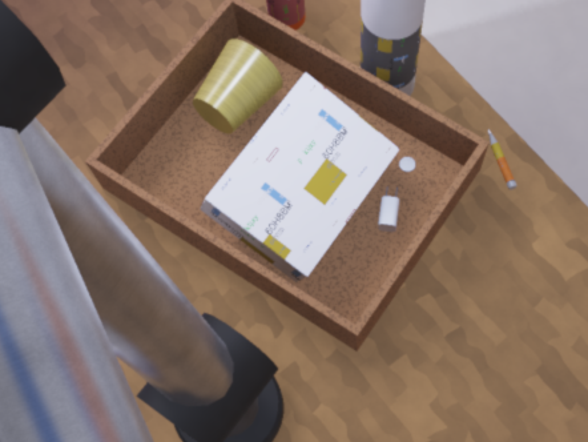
Input: What distance separates the box at (299, 179) from the camera?
Output: about 98.2 cm
Input: is the charger at (389, 213) nearer to camera compared to the point at (166, 416)
Write 1 for yes and 0 for no.
Output: 0
Input: For the log: distance between the marker at (502, 163) and the charger at (389, 213)?
Output: about 17.3 cm
Input: From the viewpoint of this shot, is the marker at (502, 163) under 200 cm away? Write 1 for yes and 0 for no.
Output: 1
Input: Distance between the box at (299, 179) and the point at (166, 416) please
Output: about 34.8 cm
Input: What's the z-distance of the point at (403, 123) from the camera?
Output: about 107.4 cm
Input: distance camera the point at (307, 115)
Output: about 100.1 cm
Input: What's the camera's distance to the point at (371, 129)?
Output: about 101.6 cm
